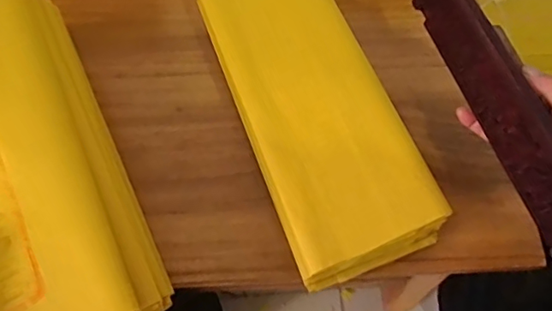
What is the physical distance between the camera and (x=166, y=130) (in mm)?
538

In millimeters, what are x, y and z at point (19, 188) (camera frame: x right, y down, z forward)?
(-182, 22, 397)

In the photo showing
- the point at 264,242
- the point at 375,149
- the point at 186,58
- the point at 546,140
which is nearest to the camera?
the point at 546,140

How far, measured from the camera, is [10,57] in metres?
0.432

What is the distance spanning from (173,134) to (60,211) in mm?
167

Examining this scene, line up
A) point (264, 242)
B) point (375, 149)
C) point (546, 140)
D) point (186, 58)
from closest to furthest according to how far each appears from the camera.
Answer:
point (546, 140), point (375, 149), point (264, 242), point (186, 58)

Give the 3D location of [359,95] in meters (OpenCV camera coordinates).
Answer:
(0.075, -0.054, 0.464)

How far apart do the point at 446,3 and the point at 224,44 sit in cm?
21.0

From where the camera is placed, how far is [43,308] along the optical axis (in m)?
0.362

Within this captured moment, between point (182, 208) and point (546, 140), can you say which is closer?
point (546, 140)

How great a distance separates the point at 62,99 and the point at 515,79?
1.154 feet

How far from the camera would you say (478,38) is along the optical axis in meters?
0.389

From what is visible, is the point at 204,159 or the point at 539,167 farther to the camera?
the point at 204,159

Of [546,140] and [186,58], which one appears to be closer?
[546,140]

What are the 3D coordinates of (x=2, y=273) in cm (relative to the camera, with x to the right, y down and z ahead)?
(-17.9, 7.6, 37.2)

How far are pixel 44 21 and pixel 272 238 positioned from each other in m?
0.286

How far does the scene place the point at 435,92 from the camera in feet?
1.750

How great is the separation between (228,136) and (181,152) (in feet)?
0.156

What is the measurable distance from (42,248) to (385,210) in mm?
251

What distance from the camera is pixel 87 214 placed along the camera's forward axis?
0.389m

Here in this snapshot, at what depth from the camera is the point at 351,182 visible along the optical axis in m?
0.437

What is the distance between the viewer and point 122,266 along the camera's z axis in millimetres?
375

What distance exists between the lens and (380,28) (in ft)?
1.915
